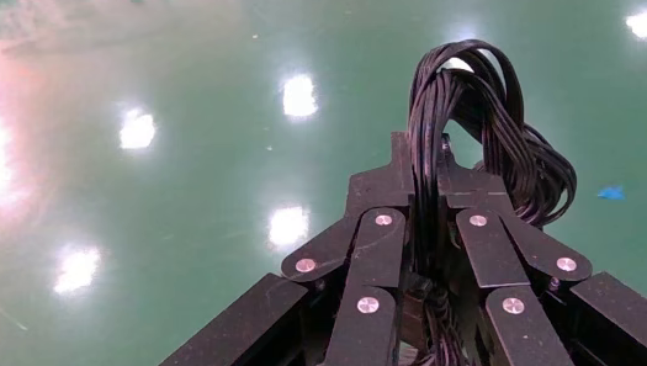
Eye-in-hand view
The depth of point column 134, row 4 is 344.9cm.
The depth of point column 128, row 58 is 291.9cm.
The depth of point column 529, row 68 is 210.0cm.
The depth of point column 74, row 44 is 318.5cm.
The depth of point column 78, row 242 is 198.5cm.
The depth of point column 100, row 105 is 262.7cm.
